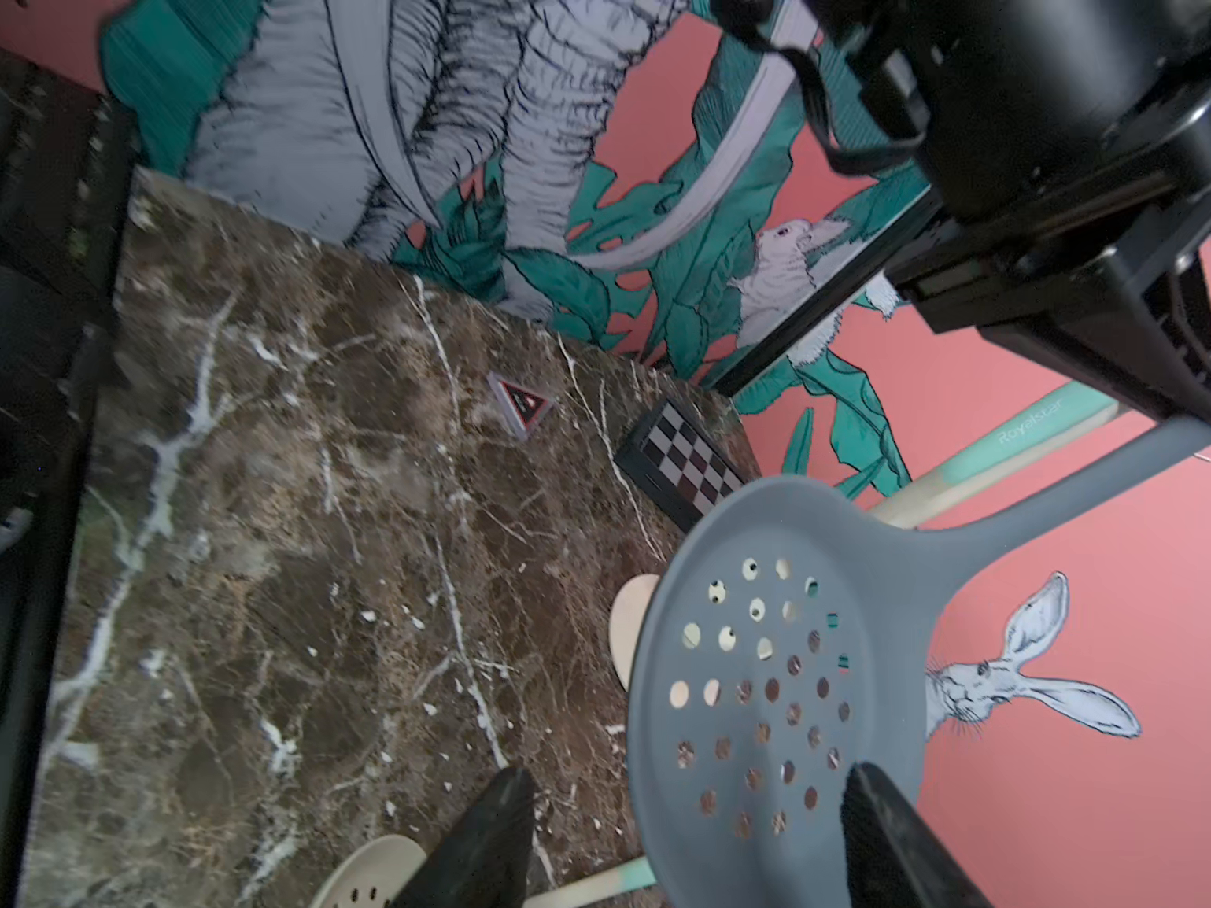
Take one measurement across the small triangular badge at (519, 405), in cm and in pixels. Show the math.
Actual size ~ 6.0 cm
Edge pixels: (488, 380), (539, 421)
Size in pixels = sqrt((539 - 488)**2 + (421 - 380)**2) = 65 px
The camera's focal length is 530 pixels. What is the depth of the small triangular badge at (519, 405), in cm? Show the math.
Depth = focal length * actual size / size in pixels = 530 * 6.0 / 65 = 48.9 cm
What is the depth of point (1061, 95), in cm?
11.3
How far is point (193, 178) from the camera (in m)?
0.435
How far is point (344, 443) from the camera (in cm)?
38.3
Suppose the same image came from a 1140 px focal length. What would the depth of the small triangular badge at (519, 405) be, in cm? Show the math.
Depth = focal length * actual size / size in pixels = 1140 * 6.0 / 65 = 105.2 cm
